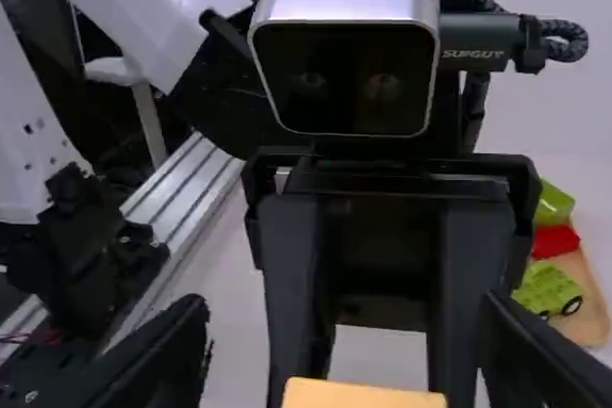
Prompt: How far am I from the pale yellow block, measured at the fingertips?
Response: approx. 2 centimetres

